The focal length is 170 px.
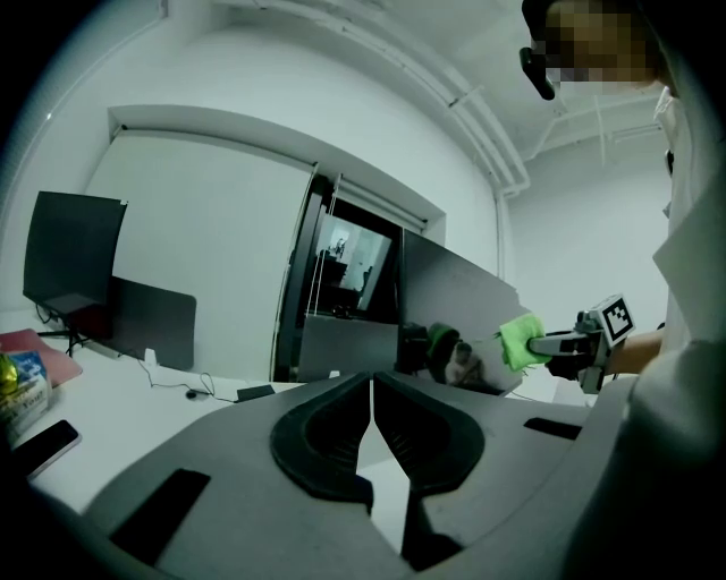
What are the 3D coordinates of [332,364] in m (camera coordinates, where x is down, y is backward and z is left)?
(0.277, -0.587, 0.126)

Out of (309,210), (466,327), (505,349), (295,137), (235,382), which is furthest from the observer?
(309,210)

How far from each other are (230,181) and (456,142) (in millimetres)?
1981

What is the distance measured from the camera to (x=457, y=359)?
292mm

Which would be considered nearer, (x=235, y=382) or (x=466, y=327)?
(x=466, y=327)

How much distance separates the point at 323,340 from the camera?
1.879 ft

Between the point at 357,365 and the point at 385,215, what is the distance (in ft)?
2.950

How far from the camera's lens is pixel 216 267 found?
1.836ft

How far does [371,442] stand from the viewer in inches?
13.15

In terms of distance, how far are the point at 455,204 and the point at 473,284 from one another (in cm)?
110.8

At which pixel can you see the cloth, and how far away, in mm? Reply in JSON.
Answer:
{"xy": [521, 341], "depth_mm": 237}

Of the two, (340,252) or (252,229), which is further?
(340,252)

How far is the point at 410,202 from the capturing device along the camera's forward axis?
102.3 cm

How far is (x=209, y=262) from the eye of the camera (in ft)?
1.783

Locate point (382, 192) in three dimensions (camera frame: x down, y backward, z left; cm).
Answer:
(-59.1, -96.7, -9.3)

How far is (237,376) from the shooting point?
1.939 ft

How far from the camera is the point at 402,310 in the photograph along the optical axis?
0.819ft

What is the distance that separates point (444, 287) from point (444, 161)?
1415 millimetres
